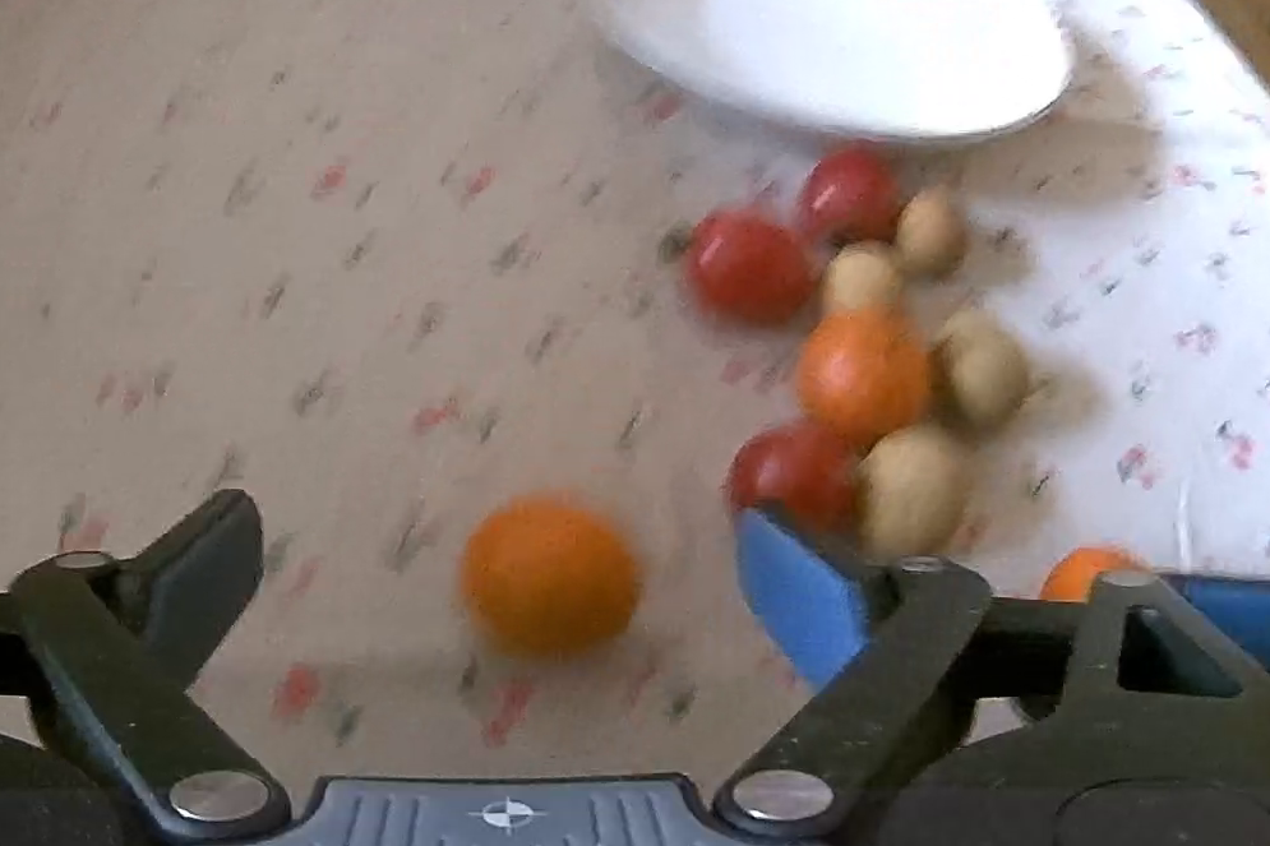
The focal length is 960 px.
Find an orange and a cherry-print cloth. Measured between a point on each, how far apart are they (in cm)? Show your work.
Orange: at (548, 574), depth ≈ 17.2 cm
Cherry-print cloth: at (286, 188), depth ≈ 27.6 cm
Gap across the image ≈ 11.0 cm
Depth gap = 27.6 - 17.2 = 10.4 cm
Straight-line distance = sqrt(gap across the image^2 + depth gap^2) = sqrt(11.0^2 + 10.4^2) = 15.1 cm
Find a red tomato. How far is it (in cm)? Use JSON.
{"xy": [853, 194], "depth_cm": 25.7}
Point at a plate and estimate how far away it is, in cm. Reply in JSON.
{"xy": [839, 15], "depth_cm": 34.9}
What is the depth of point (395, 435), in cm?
22.2
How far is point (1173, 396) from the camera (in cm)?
23.6
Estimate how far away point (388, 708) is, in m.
0.178
